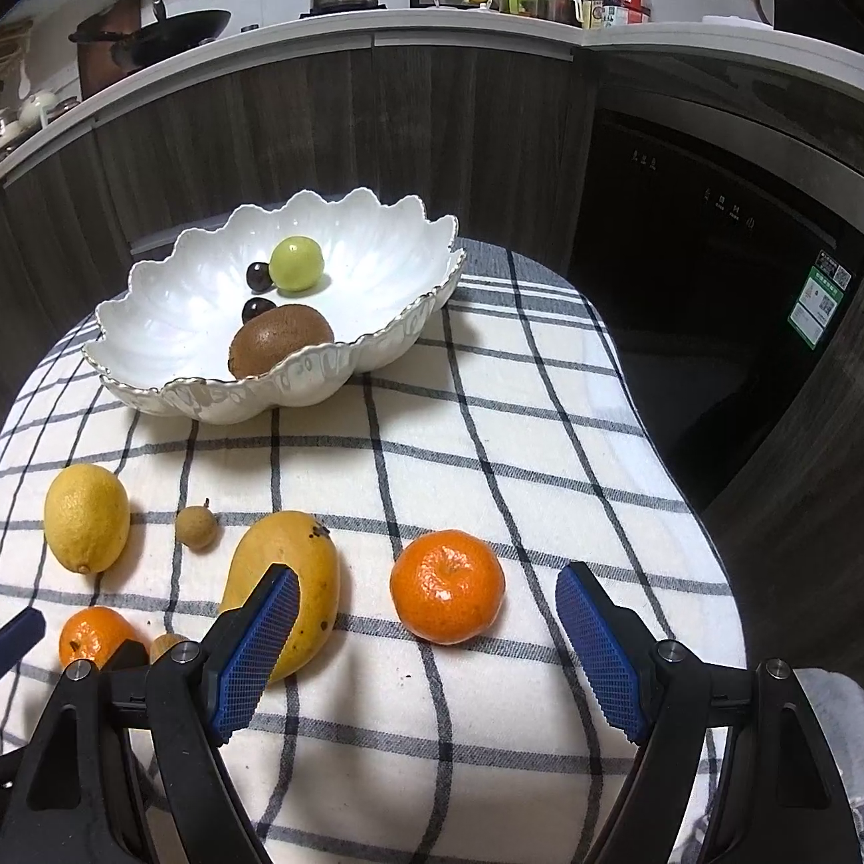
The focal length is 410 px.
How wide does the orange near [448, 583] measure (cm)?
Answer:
4.3 cm
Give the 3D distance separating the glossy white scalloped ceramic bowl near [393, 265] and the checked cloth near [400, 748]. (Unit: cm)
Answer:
33.1 cm
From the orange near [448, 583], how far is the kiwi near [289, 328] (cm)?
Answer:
15.7 cm
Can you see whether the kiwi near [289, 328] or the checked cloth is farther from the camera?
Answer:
The kiwi
